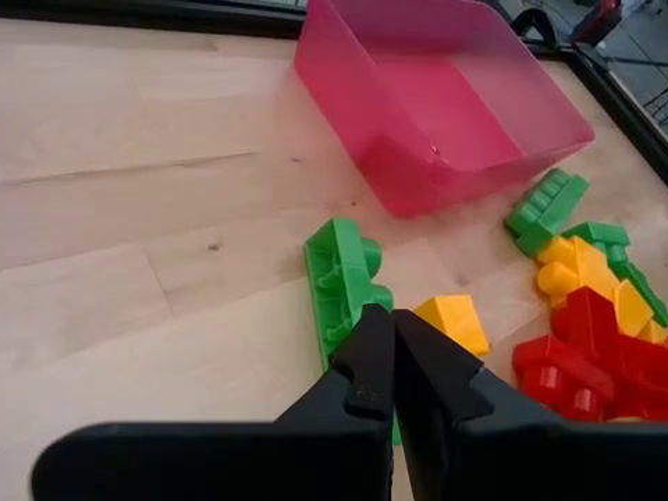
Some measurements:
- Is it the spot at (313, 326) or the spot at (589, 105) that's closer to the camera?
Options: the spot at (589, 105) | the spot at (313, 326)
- the spot at (313, 326)
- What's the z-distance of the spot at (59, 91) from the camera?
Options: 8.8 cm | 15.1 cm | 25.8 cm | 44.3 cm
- 25.8 cm
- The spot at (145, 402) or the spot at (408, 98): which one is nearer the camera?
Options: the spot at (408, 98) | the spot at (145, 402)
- the spot at (145, 402)
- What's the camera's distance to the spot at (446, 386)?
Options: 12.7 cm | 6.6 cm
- 6.6 cm
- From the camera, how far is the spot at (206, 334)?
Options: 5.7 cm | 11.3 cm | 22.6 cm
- 22.6 cm
